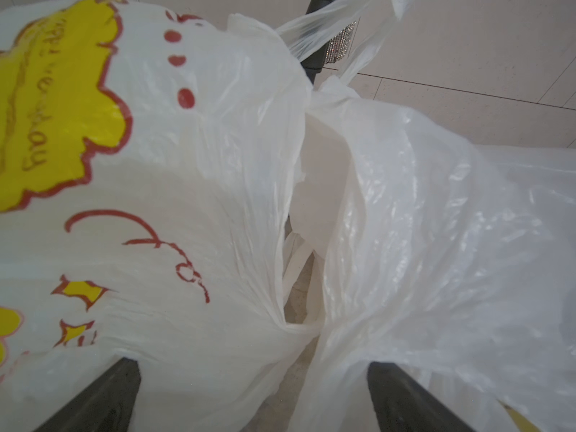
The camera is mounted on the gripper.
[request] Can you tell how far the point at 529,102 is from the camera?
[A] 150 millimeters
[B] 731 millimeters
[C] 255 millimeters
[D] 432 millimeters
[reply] [D]
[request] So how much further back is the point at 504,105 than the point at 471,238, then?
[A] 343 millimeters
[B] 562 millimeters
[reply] [A]
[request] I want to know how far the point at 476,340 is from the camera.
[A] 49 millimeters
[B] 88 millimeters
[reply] [B]
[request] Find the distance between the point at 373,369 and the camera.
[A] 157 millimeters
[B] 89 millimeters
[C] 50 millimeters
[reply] [B]
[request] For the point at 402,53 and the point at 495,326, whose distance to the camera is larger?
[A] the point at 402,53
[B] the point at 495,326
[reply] [A]
